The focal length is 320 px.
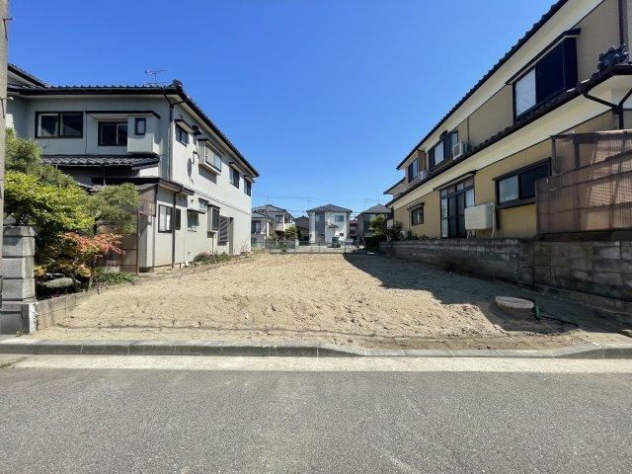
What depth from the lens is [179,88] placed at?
12.0 m

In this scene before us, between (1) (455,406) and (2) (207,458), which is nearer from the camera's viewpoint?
(2) (207,458)

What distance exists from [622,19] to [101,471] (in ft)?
35.9

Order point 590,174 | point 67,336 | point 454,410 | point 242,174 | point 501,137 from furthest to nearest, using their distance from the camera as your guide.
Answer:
point 242,174, point 501,137, point 590,174, point 67,336, point 454,410

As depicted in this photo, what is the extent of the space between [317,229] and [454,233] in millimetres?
47212

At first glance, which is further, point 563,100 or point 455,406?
point 563,100

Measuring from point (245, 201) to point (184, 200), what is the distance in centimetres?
1038

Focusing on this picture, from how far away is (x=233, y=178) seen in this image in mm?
20656

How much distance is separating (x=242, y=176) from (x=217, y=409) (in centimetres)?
2116

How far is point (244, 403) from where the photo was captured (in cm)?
294

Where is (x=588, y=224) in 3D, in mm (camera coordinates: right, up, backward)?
(4719, 214, -5535)

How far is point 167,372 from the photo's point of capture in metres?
3.65

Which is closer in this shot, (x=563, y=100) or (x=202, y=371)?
(x=202, y=371)

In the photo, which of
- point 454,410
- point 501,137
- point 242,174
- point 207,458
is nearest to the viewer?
point 207,458

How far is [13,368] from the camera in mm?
3799

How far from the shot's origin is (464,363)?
153 inches

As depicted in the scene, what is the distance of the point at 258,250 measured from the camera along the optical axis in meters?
26.8

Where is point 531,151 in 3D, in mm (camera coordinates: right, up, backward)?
(5647, 2236, -8352)

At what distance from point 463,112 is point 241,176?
14.6m

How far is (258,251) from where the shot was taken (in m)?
25.9

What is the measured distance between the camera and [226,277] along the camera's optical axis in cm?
945

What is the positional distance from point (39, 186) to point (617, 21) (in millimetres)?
11910

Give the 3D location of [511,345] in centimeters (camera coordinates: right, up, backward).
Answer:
(270, -149, -441)
